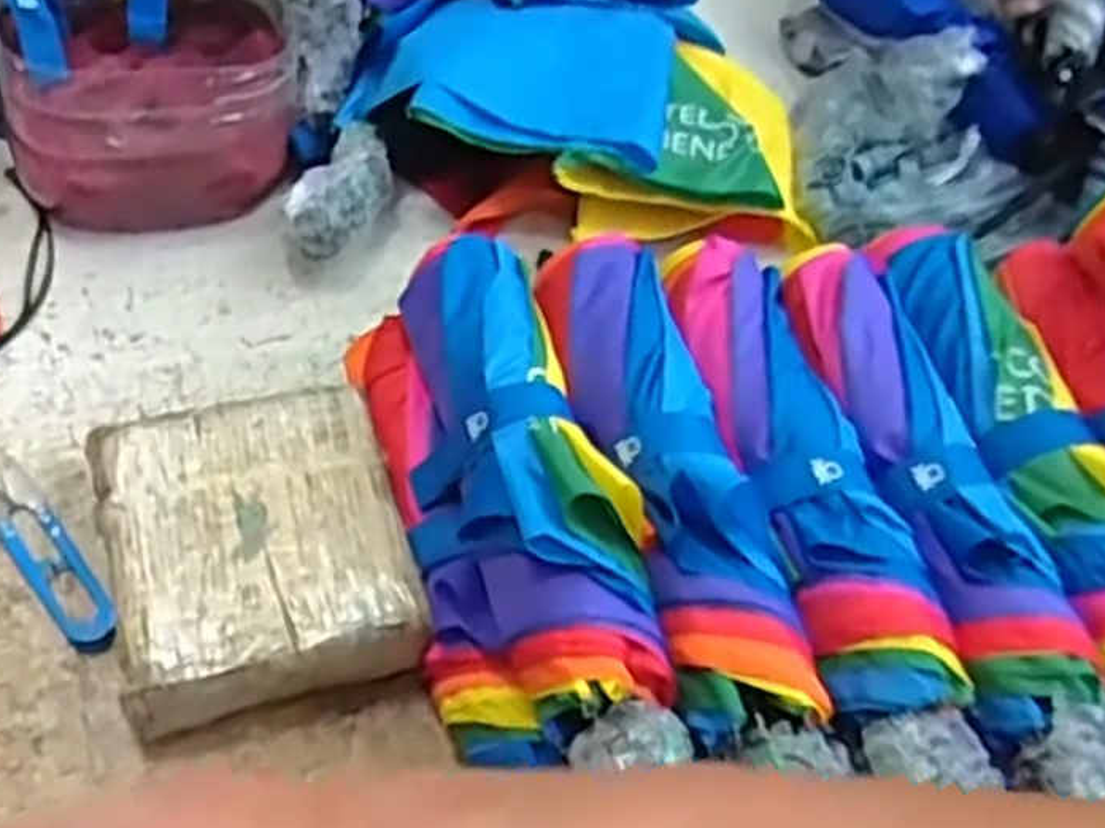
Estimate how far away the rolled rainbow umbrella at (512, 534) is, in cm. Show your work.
Edge pixels: (441, 242), (579, 765)
Physical size ~ 22.2 cm
Size in pixels = sqrt((579 - 441)**2 + (765 - 242)**2) = 541 px
Focal length ~ 1160 px
Depth = focal length * physical size / size in pixels = 1160 * 22.2 / 541 = 47.6 cm
